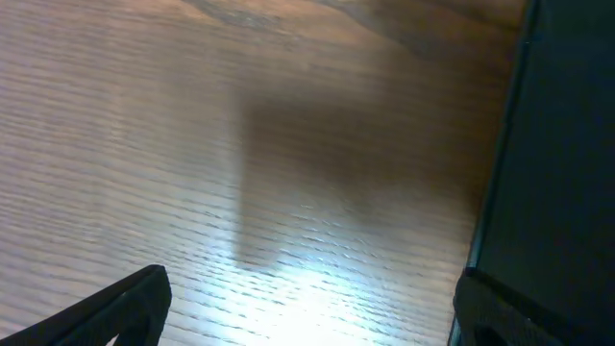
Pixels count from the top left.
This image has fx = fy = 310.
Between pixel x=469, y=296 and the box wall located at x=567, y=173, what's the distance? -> About 3.5 inches
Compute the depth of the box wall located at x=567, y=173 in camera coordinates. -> About 5.3 inches
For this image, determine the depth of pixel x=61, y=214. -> About 5.8 inches
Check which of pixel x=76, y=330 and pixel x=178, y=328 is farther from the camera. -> Pixel x=178, y=328
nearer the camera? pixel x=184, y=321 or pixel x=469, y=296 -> Pixel x=469, y=296
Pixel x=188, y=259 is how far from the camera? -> About 5.7 inches
